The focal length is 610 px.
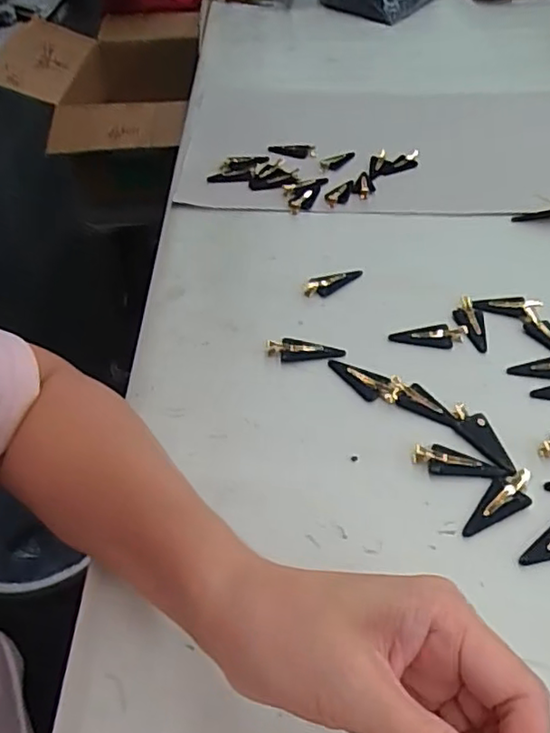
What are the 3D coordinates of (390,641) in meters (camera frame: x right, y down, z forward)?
(0.041, 0.098, 0.220)

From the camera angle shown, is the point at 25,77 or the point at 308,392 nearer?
the point at 308,392

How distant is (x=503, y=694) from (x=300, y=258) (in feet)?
1.457

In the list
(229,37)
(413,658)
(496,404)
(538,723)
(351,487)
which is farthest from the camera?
(229,37)

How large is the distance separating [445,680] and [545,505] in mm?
195

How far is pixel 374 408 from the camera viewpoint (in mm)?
449

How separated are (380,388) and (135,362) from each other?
0.625 ft

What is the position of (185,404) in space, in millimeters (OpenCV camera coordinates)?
(-64, 28, 450)

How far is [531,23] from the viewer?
1.140m

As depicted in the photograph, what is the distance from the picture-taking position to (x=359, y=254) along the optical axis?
59.7 cm

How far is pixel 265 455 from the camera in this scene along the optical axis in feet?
1.376

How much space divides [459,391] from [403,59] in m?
0.750

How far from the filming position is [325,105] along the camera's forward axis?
947 millimetres

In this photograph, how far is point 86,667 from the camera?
31.8 centimetres

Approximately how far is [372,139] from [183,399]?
2.202 ft

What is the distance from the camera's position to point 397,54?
1.006 meters

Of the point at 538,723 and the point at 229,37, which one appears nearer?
the point at 538,723

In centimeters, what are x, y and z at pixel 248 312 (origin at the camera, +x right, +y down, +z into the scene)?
(-2.3, -4.7, 53.2)

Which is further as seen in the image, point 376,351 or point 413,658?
point 376,351

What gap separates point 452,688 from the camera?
222mm

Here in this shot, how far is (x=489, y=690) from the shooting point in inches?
8.13

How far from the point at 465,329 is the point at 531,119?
1.717 feet

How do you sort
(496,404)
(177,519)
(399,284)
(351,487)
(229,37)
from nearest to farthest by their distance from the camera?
(177,519) < (351,487) < (496,404) < (399,284) < (229,37)
